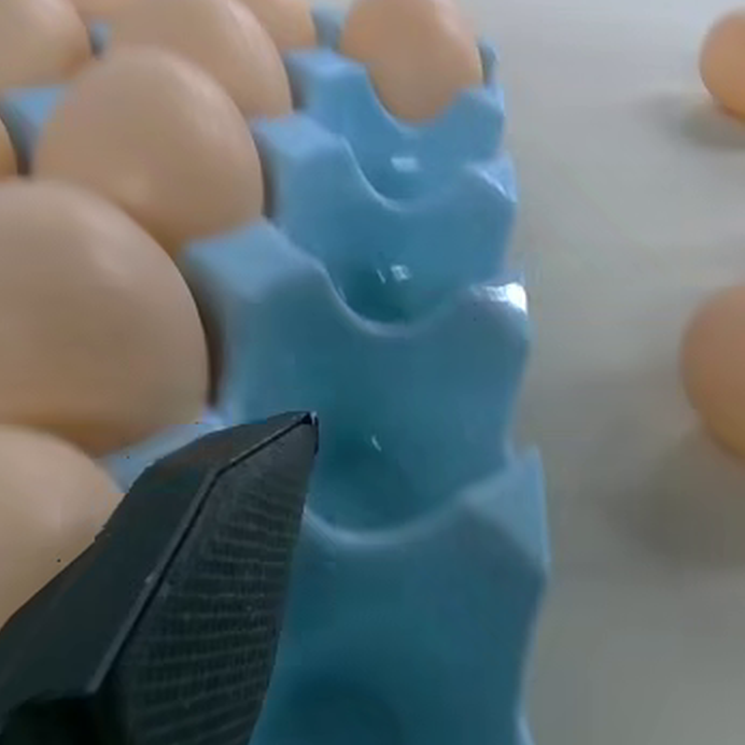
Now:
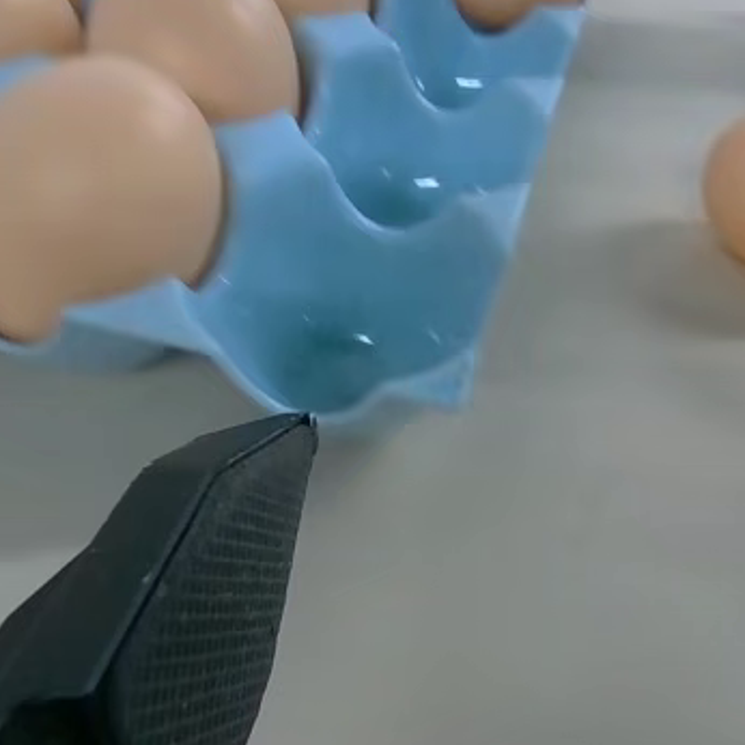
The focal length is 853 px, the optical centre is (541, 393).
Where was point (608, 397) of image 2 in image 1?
[651, 670]
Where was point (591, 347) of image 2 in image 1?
[610, 598]
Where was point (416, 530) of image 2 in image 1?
out of view
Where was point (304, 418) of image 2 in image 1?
on the gripper
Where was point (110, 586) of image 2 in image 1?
on the gripper
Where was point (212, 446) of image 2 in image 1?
on the gripper
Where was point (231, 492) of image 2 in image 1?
on the gripper
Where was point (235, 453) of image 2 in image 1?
on the gripper
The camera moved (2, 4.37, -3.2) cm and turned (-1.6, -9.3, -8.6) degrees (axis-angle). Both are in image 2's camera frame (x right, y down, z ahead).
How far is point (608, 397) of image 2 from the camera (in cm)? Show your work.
Same point in image 1: (651, 670)
Lens distortion: small
With the camera's turn undone = (651, 670) rotated by (1.6, 9.3, 8.6) degrees = (751, 676)
Parallax in y = 676 - 397 = 279 px
Pixels from centre = 676 - 393 = 283 px
Depth = (focal length × move down - pixels from centre × move ahead) / parallax = (853 × 4.37 - 283 × (-3.2)) / 279 = (3727.61 - (-905.6)) / 279 = 4633.21 / 279 = 16.6 cm
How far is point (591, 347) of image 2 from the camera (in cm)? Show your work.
Same point in image 1: (610, 598)
Lens distortion: small
With the camera's turn undone = (610, 598) rotated by (1.6, 9.3, 8.6) degrees = (720, 596)
Parallax in y = 596 - 347 = 249 px
Pixels from centre = 596 - 393 = 203 px
Depth = (focal length × move down - pixels from centre × move ahead) / parallax = (853 × 4.37 - 203 × (-3.2)) / 249 = (3727.61 - (-649.6)) / 249 = 4377.21 / 249 = 17.6 cm
